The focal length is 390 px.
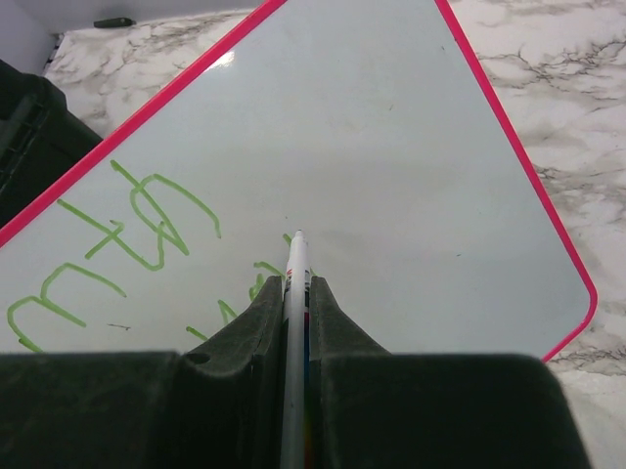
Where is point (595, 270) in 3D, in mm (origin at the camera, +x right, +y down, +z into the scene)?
(230, 27, 312)

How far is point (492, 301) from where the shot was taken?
25.6 centimetres

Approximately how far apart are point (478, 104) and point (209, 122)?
0.483 feet

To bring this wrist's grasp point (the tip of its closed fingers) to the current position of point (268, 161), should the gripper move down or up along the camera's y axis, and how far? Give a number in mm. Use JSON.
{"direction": "up", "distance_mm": 58}

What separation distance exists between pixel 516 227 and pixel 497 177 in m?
0.038

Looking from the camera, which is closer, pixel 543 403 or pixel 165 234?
pixel 543 403

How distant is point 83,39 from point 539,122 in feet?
2.238

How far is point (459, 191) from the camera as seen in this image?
0.226 metres

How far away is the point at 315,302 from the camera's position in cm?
11.6

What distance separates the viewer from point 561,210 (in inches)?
13.15

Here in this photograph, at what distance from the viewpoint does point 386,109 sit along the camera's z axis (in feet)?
0.665

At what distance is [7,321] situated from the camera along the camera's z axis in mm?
184

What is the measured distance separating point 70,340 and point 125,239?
60mm

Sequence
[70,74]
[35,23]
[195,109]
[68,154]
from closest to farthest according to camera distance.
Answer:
[195,109], [68,154], [70,74], [35,23]

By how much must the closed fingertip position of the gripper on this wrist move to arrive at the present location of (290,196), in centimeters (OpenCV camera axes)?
(-0.7, -4.1, 5.4)

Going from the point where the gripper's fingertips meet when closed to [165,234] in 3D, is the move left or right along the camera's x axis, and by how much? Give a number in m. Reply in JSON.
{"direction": "left", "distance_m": 0.069}

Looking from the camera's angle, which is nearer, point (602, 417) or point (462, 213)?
point (462, 213)

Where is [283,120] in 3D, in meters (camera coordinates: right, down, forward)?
(-0.016, -0.058, 0.192)

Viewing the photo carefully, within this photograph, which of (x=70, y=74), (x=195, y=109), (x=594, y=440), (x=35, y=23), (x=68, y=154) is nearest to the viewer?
(x=195, y=109)

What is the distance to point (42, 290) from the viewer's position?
0.185 metres

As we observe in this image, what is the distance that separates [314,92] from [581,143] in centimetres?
29.1

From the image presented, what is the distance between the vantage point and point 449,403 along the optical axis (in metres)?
0.032

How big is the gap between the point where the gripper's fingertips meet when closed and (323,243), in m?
0.068

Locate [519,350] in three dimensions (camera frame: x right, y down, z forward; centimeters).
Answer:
(14.9, 8.3, 27.8)

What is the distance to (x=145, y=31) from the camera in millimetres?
582

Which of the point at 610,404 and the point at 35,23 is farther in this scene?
the point at 35,23

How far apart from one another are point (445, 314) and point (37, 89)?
46.2 cm
